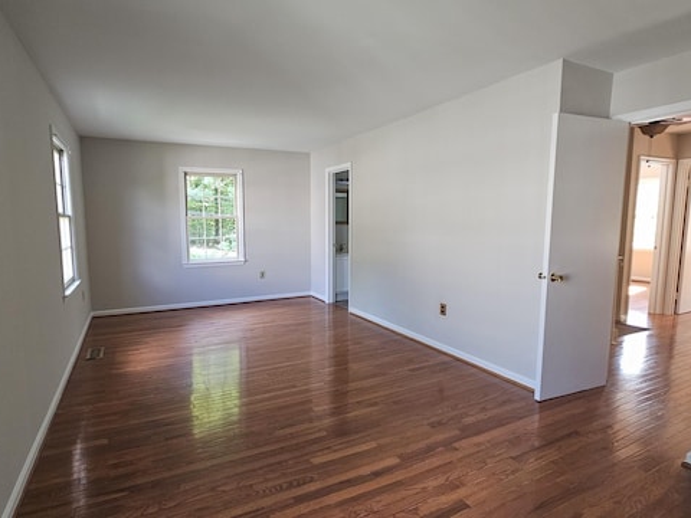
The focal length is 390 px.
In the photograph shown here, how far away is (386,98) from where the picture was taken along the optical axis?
3.60m

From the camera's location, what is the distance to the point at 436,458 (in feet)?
7.50

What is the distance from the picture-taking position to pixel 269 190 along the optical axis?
612 cm

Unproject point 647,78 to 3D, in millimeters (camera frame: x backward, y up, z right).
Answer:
(-3053, 1291, 2127)

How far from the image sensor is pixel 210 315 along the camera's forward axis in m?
5.25

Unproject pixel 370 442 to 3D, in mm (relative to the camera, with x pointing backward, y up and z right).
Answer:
(-2393, -1115, 140)

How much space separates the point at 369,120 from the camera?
4.36 metres

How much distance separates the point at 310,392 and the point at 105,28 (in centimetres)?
277

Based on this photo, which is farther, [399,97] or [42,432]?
[399,97]

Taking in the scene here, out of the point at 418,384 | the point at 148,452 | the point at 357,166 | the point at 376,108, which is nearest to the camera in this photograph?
the point at 148,452

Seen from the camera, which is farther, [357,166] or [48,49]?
[357,166]

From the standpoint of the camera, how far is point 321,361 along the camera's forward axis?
12.1ft

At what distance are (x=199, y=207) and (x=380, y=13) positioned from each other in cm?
430

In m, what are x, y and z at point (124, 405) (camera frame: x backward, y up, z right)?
(-2.68, -1.07, -1.63)

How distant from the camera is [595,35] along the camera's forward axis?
2537 mm

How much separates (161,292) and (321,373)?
323 centimetres

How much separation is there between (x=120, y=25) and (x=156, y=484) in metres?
2.50

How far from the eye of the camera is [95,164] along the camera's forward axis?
4817 millimetres

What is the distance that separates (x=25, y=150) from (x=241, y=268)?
399 cm

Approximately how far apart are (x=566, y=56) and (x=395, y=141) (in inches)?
75.0

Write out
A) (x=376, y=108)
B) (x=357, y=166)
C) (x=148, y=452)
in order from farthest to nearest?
1. (x=357, y=166)
2. (x=376, y=108)
3. (x=148, y=452)

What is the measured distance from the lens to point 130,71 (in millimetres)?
2673

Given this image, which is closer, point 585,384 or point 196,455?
point 196,455
